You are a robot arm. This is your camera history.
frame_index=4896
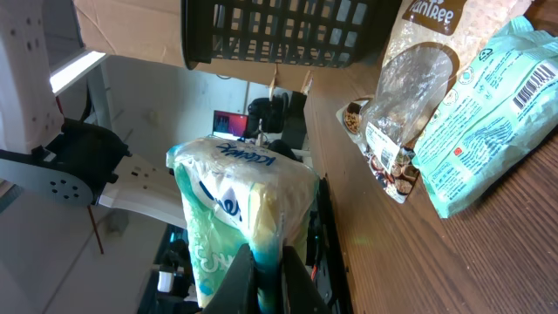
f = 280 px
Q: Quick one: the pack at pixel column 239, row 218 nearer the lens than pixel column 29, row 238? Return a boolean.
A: true
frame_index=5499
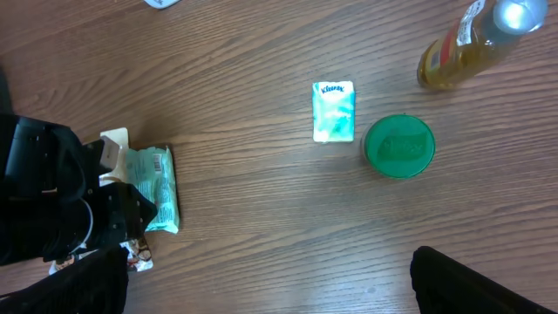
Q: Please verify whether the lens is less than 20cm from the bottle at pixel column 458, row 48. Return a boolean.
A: false
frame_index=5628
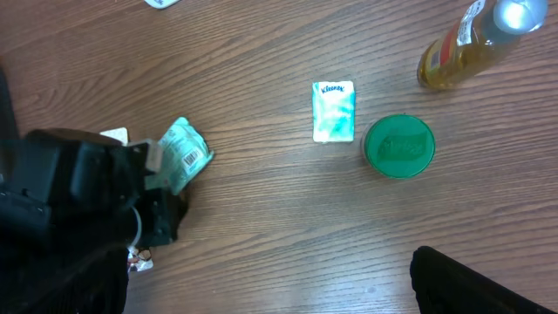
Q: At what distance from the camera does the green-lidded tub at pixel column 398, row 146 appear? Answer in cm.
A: approximately 28.3cm
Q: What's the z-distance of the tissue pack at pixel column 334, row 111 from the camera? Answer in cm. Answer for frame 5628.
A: approximately 34.9cm
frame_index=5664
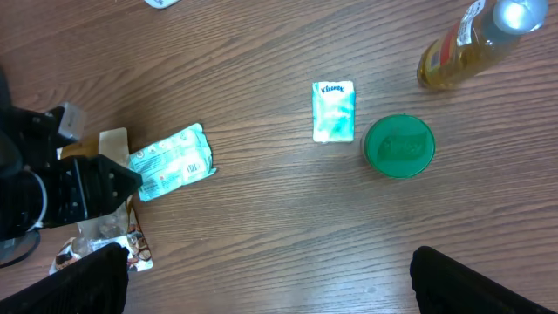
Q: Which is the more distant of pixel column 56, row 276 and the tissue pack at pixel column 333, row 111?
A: the tissue pack at pixel column 333, row 111
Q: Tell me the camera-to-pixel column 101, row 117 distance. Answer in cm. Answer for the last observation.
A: approximately 45.8cm
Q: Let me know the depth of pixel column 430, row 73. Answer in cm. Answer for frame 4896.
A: approximately 25.4cm
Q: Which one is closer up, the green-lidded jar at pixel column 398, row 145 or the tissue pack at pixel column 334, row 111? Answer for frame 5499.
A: the green-lidded jar
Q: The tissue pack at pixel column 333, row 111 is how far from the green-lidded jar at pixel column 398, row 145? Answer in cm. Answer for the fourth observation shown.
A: approximately 9.6cm
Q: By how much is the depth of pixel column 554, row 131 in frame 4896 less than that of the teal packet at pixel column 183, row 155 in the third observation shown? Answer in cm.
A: 24.2cm
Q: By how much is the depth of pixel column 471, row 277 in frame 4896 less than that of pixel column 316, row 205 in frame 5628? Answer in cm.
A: 18.6cm
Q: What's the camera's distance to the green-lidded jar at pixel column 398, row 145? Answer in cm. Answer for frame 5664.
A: approximately 28.3cm
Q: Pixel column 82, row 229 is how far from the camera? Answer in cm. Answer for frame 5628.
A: approximately 24.4cm
